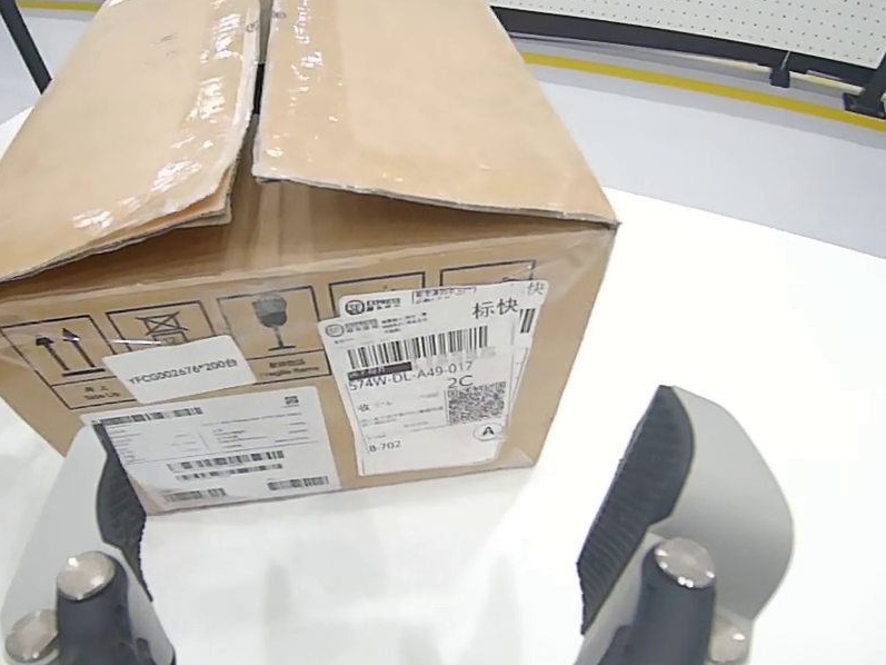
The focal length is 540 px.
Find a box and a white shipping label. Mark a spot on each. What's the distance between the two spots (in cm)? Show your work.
Box: at (351, 287), depth ≈ 18.6 cm
White shipping label: at (208, 365), depth ≈ 21.0 cm
Gap across the image ≈ 6.3 cm
Depth gap = 21.0 - 18.6 = 2.4 cm
Distance = √(gap across the image² + depth gap²) = √(6.3² + 2.4²) = 6.7 cm
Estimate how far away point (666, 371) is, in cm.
34.0
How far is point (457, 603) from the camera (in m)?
0.271
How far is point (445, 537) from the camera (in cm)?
28.9
